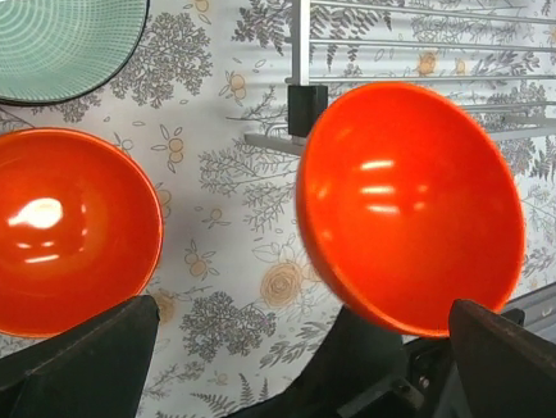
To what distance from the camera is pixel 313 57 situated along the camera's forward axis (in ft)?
1.244

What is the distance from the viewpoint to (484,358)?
115 millimetres

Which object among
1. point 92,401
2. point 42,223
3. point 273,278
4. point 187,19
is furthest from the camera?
point 273,278

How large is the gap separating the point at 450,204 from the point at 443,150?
26 millimetres

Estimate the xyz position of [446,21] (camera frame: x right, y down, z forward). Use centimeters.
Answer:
(14.6, -16.2, 43.8)

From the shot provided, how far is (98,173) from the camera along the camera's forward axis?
0.921ft

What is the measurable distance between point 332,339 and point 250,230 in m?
0.151

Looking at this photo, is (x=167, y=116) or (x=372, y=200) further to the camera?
(x=167, y=116)

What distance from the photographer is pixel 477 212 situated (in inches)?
9.30

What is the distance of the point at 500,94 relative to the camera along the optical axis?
1.637ft

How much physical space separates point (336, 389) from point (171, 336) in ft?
0.528

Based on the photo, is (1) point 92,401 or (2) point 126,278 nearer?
(1) point 92,401

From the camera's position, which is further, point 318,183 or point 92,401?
point 318,183

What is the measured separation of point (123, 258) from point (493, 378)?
232mm

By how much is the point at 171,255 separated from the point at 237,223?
0.055 m

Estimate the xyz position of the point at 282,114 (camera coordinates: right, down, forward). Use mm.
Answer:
(4, -69, 378)

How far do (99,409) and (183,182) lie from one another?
252mm

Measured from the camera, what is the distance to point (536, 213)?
0.588 metres

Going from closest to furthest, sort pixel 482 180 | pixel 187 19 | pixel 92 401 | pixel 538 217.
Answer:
pixel 92 401
pixel 482 180
pixel 187 19
pixel 538 217

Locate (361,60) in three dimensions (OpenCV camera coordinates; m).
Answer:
(0.067, -0.116, 0.403)

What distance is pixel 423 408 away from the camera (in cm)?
19.5

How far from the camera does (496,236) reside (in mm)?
228

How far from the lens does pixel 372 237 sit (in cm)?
23.3
